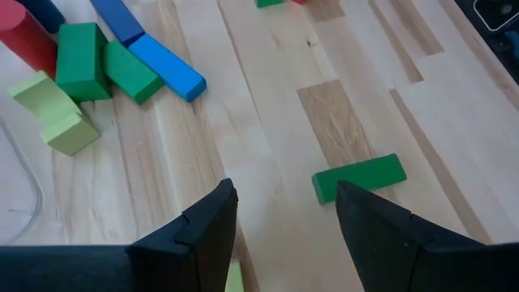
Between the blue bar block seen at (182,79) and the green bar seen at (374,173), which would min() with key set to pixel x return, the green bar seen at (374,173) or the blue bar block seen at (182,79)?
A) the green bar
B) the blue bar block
B) the blue bar block
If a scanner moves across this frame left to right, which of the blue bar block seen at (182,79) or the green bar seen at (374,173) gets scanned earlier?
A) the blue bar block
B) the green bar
A) the blue bar block
